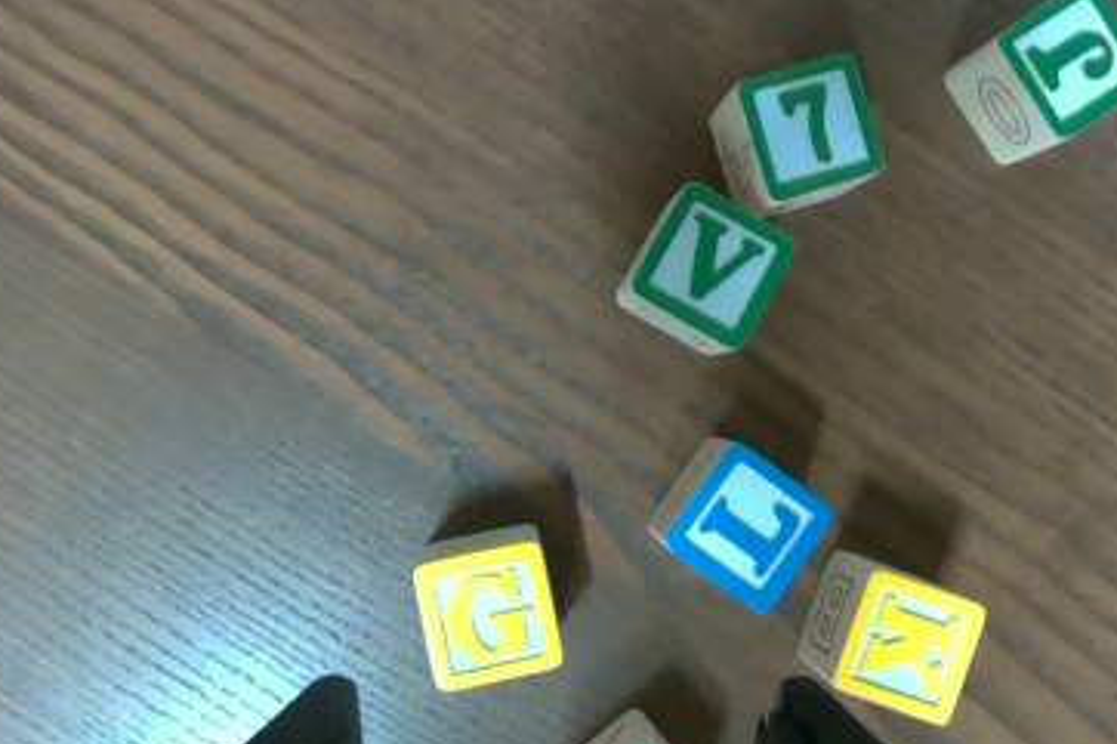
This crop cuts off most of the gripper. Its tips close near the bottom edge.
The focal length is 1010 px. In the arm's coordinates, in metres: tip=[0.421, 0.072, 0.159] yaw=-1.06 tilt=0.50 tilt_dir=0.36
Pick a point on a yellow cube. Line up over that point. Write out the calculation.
Yellow cube: pixel (479, 575)
Going straight down, the gripper lands at: (500, 548)
Error right in the image ≈ -0.005 m
Error up in the image ≈ -0.006 m
Image right, in the arm's axes = (cos(yaw), sin(yaw)) = (cos(-1.06), sin(-1.06)) = (0.489, -0.872)
Image up, in the arm's axes = (-sin(yaw), cos(yaw)) = (0.872, 0.489)
Move = error right · image right + error up · image up = -0.005 · (0.489, -0.872) + (-0.006) · (0.872, 0.489) = (-0.008, 0.001) m
Goal = tip + move = (0.421, 0.072) + (-0.008, 0.001) = (0.413, 0.073) m
Distance to move = √((-0.008)² + 0.001²) = 0.008 m
Already lined up (within 0.02 m)? 0.008 < 0.02, so yes
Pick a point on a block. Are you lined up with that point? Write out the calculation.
Block: pixel (1056, 72)
Going straight down, the gripper lands at: (500, 548)
Error right in the image ≈ 0.133 m
Error up in the image ≈ 0.114 m
Image right, in the arm's axes = (cos(yaw), sin(yaw)) = (cos(-1.06), sin(-1.06)) = (0.489, -0.872)
Image up, in the arm's axes = (-sin(yaw), cos(yaw)) = (0.872, 0.489)
Move = error right · image right + error up · image up = 0.133 · (0.489, -0.872) + 0.114 · (0.872, 0.489) = (0.164, -0.060) m
Goal = tip + move = (0.421, 0.072) + (0.164, -0.060) = (0.585, 0.012) m
Distance to move = √(0.164² + (-0.060)²) = 0.175 m
Lined up (within 0.02 m)? 0.175 ≥ 0.02, so no
